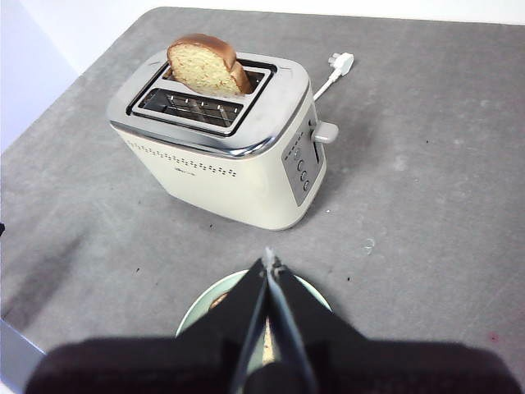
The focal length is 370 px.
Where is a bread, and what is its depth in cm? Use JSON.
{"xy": [203, 61], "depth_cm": 44.8}
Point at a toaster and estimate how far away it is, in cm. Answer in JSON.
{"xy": [241, 158], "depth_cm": 38.3}
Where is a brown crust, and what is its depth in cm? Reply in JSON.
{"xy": [219, 47], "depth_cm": 43.0}
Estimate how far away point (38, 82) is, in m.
1.401
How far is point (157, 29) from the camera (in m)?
0.946
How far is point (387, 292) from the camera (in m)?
0.440
